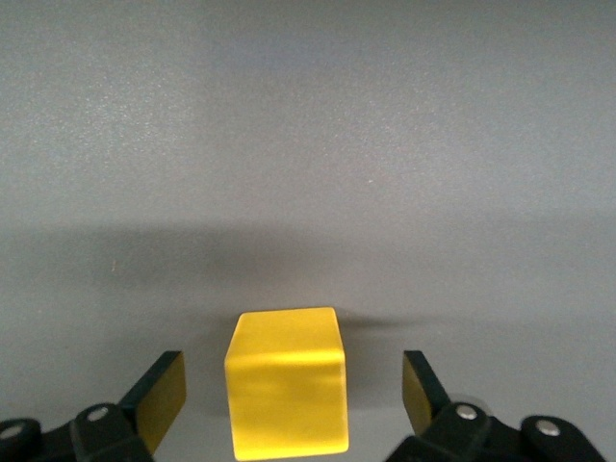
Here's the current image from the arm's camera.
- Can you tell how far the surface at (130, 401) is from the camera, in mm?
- That's 116 millimetres.
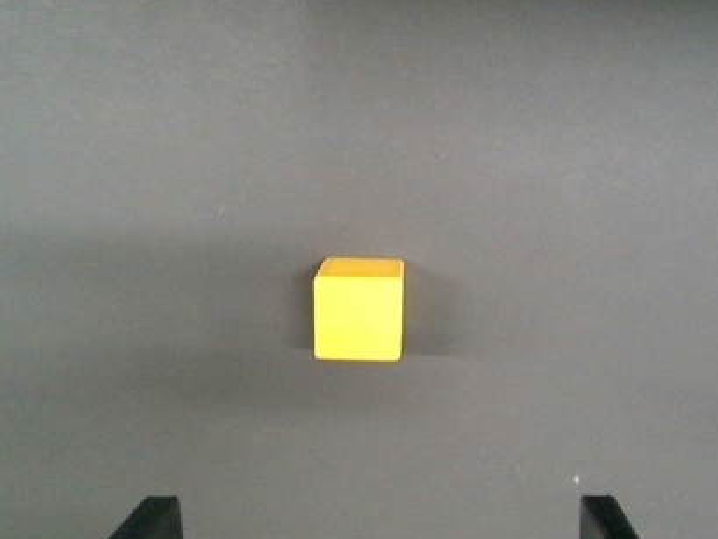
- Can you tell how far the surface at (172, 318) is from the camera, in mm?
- That's 450 millimetres.
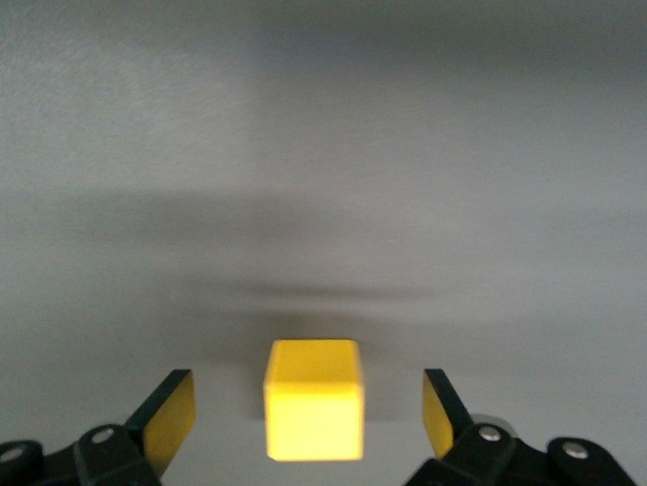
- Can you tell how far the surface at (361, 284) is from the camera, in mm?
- That's 244 millimetres.
